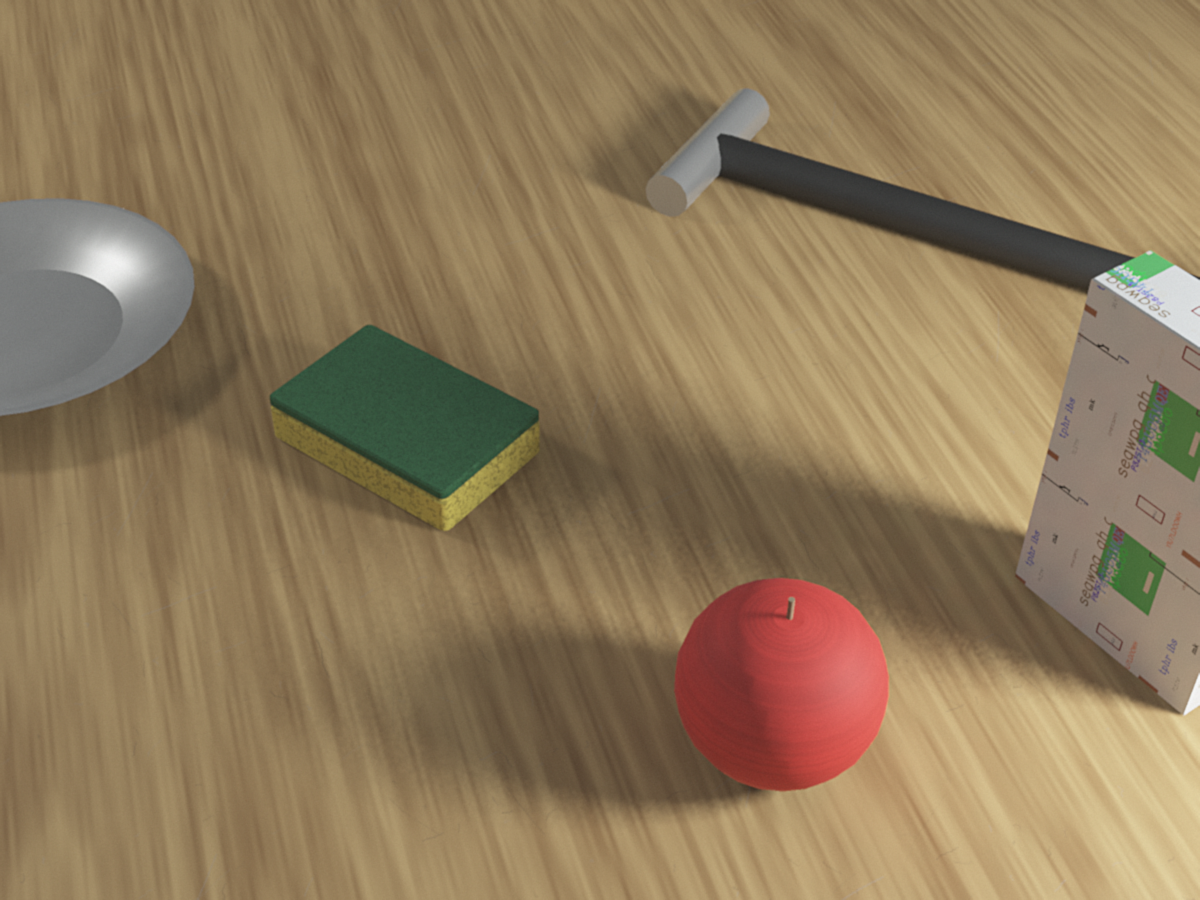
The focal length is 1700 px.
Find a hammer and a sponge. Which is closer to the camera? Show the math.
Hammer: at (863, 198), depth ≈ 95.9 cm
Sponge: at (406, 425), depth ≈ 80.2 cm
Comparison: 80.2 < 95.9
Closer: sponge
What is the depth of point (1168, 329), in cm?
63.5
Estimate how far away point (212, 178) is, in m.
1.002
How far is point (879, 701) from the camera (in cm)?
65.2
